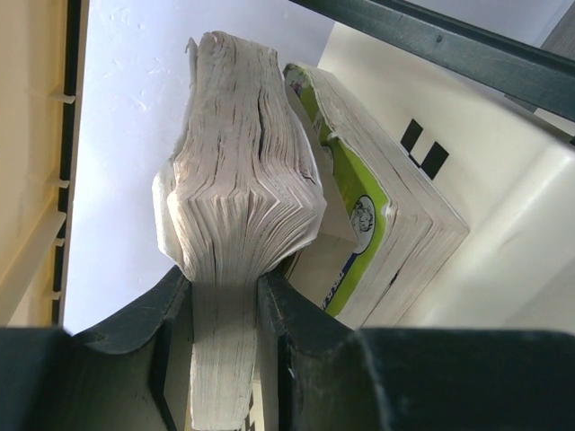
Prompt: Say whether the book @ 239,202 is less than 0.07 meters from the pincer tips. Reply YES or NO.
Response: YES

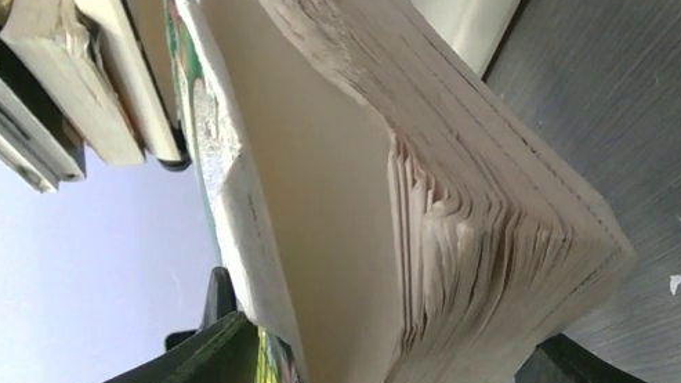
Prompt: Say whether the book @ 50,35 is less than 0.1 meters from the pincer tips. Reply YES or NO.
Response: NO

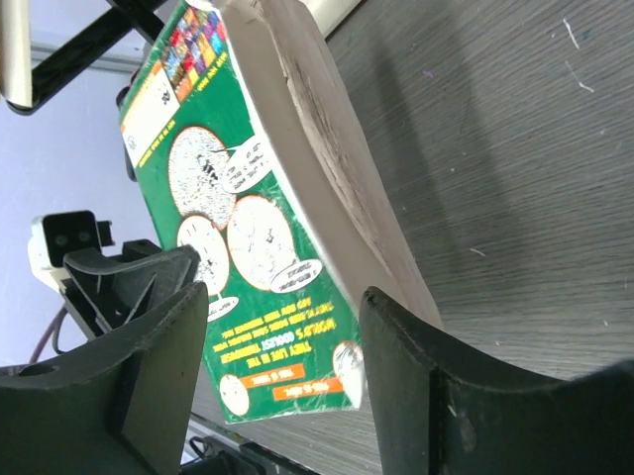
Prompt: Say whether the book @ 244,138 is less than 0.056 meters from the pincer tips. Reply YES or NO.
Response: NO

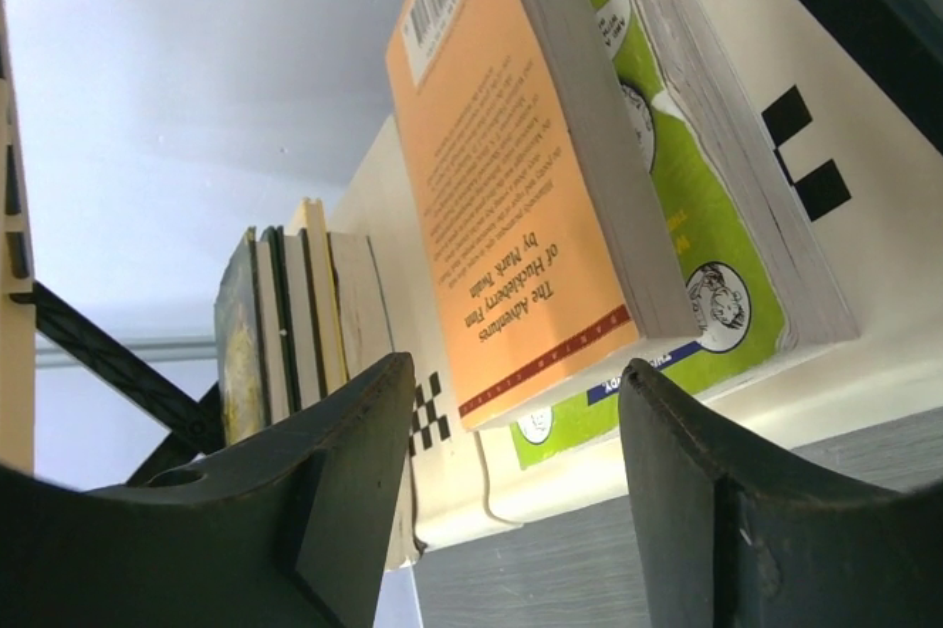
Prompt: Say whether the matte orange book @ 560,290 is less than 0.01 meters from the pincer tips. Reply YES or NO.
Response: NO

